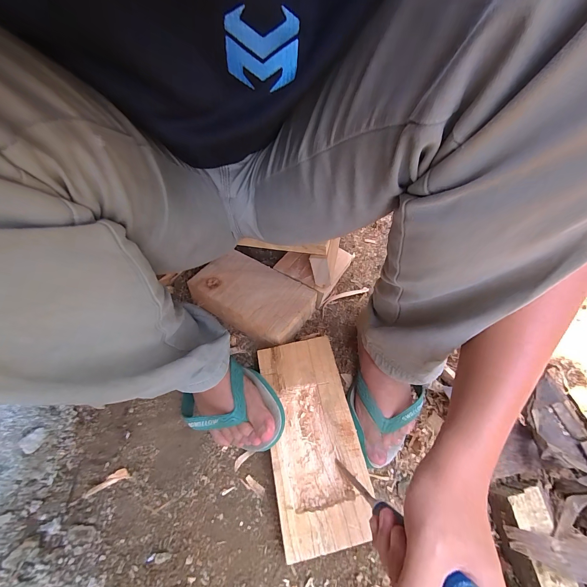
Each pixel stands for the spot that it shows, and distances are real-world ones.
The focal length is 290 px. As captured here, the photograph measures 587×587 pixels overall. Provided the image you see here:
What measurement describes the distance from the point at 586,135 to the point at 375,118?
95 mm

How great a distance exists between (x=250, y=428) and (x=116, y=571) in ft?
0.709

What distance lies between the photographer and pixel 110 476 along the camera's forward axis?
0.405m

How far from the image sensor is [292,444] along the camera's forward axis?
0.403 meters

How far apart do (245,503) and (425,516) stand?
289mm

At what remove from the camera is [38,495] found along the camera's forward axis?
0.388 metres

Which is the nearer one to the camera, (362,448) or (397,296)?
(397,296)

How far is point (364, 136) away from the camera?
183mm

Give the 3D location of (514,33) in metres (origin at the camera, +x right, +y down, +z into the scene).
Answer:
(0.076, -0.089, 0.101)

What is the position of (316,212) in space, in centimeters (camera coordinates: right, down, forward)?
(2.2, -7.8, 28.1)

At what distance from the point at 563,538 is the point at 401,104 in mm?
479

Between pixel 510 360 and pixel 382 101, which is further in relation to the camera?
pixel 510 360

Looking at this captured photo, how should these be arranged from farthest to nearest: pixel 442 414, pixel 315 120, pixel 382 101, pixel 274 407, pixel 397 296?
pixel 442 414
pixel 274 407
pixel 397 296
pixel 315 120
pixel 382 101

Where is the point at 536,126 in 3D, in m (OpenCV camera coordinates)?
(0.096, -0.066, 0.116)

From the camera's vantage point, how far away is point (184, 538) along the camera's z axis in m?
0.370

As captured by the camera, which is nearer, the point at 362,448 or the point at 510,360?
the point at 510,360

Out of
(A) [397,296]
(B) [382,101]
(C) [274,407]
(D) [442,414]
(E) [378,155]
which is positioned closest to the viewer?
(B) [382,101]

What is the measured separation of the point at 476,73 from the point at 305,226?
21.1 centimetres

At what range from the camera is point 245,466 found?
42.0cm

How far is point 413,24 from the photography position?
0.133 m

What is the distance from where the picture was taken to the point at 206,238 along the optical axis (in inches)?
13.90

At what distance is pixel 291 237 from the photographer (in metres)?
0.376

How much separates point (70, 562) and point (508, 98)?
56.8 centimetres
